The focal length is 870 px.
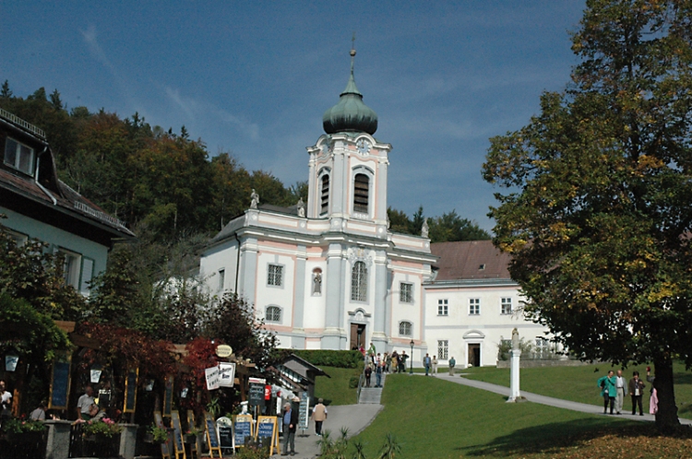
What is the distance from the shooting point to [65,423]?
15359mm

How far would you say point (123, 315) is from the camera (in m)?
25.7

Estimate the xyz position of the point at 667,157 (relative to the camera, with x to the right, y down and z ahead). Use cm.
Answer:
(725, -163, 1953)

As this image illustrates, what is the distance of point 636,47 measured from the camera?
2017 cm

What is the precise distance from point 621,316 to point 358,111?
44.9m

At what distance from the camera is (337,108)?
2441 inches

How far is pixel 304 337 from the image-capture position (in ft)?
184

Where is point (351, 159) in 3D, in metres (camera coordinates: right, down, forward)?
(0.41, -4.78, 59.38)

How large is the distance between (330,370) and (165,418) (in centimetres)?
2816

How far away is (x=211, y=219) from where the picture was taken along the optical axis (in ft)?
239

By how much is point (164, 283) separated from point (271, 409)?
68.8 feet

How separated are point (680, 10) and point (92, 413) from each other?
15.5 metres

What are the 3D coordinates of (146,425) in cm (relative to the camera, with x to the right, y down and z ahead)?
(-449, 441, 1945)

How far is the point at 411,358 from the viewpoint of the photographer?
5656 cm

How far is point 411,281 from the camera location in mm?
62031

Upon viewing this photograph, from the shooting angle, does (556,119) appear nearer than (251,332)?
Yes

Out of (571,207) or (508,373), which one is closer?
(571,207)

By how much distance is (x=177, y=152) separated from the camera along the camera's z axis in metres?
69.4

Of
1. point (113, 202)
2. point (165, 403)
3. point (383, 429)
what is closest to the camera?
point (165, 403)

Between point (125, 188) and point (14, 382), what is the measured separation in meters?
55.0

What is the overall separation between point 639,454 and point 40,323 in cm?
1180

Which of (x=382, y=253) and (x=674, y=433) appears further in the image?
(x=382, y=253)

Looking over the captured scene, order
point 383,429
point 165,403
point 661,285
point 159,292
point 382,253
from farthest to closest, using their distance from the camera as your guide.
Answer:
point 382,253 > point 159,292 > point 383,429 > point 165,403 > point 661,285
